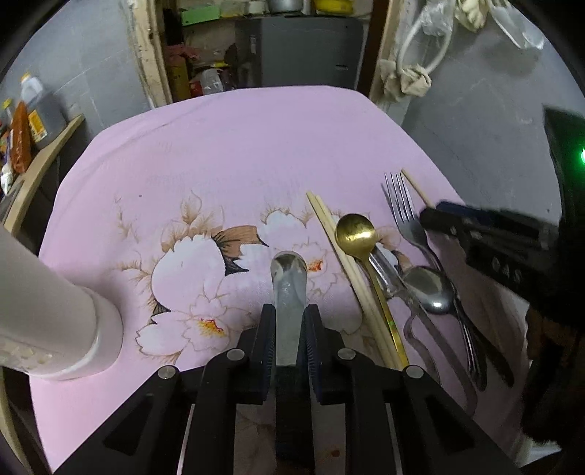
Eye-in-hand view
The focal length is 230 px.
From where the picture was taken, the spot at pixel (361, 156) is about 196 millimetres away.
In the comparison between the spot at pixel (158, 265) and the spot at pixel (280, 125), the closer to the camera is the spot at pixel (158, 265).
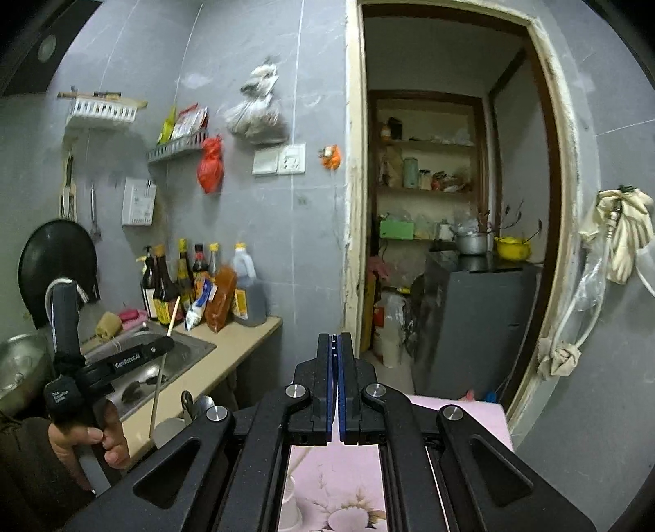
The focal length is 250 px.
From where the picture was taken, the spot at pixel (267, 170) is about 692 millimetres away.
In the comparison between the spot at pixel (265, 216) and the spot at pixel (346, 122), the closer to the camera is the spot at pixel (346, 122).
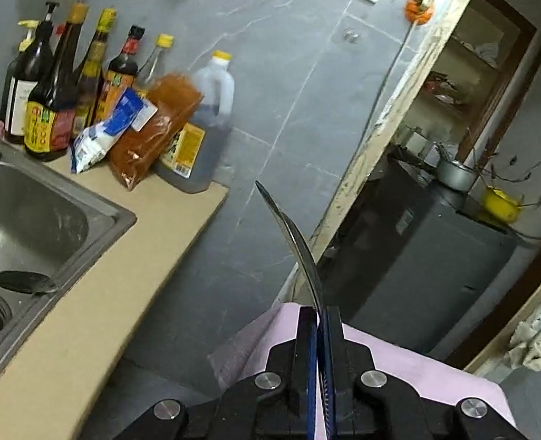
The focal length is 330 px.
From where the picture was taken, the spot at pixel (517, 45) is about 1313 millimetres away.
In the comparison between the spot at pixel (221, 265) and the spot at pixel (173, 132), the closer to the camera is the spot at pixel (173, 132).
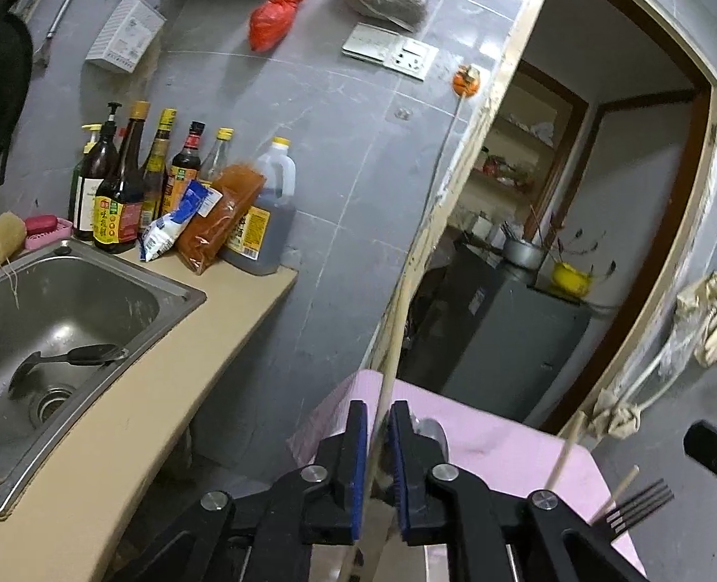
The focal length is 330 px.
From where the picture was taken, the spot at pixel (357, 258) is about 658 millimetres away.
